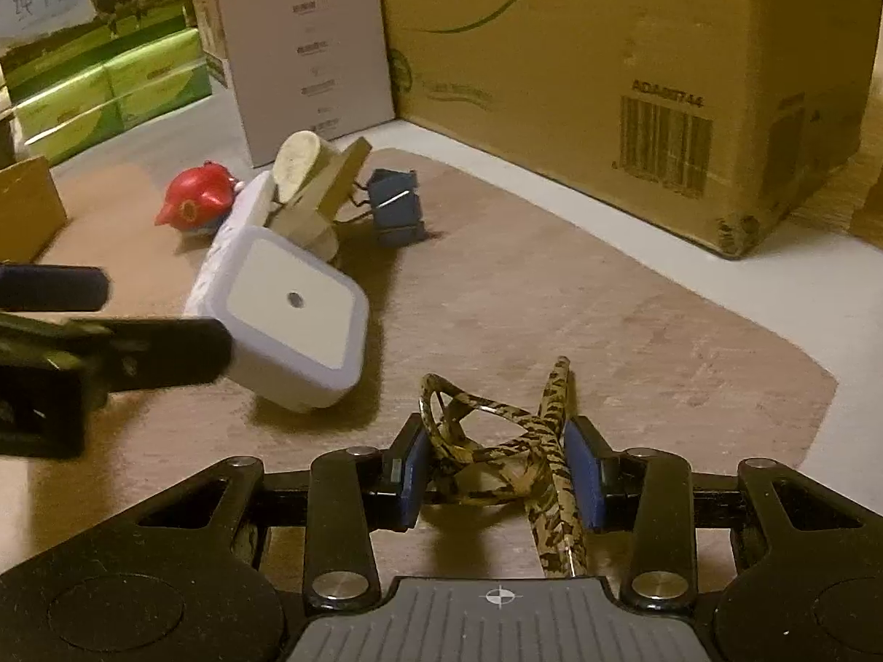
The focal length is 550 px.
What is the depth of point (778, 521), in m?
0.067
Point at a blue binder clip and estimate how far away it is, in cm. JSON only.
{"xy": [394, 209], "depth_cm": 27.7}
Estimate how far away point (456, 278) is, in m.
0.264
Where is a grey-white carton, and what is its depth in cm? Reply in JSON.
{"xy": [296, 35], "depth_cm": 35.8}
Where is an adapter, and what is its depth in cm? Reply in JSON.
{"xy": [290, 325], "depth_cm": 18.5}
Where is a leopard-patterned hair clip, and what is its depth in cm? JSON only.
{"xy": [501, 448], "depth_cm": 13.5}
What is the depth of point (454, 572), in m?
0.149
